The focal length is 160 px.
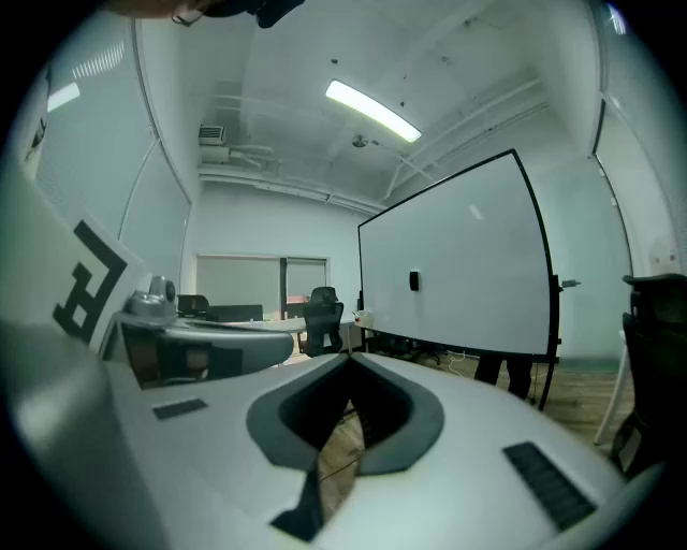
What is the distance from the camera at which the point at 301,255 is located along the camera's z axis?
8.845ft

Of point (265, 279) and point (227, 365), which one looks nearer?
point (227, 365)

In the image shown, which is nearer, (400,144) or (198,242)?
(198,242)

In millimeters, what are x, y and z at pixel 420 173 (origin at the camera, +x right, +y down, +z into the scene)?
(1394, -1892, 2627)

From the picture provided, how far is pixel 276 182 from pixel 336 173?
126.5cm

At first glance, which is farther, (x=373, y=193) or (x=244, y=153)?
(x=373, y=193)

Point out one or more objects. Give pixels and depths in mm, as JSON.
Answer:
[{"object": "eraser", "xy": [413, 283], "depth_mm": 871}]

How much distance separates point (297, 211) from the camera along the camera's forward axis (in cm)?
271.6

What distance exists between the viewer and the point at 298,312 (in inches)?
97.09

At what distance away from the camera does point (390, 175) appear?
117.39 inches

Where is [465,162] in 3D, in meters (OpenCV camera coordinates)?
(1.881, -1.755, 1.925)

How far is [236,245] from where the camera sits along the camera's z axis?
7.236 ft

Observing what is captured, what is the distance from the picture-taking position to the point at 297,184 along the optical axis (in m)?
2.265

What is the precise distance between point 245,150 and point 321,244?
197.0 cm

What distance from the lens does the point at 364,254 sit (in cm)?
130.2

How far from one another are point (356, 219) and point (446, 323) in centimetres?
296.1

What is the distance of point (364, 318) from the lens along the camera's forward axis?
119.2 cm

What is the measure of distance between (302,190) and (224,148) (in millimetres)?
1307
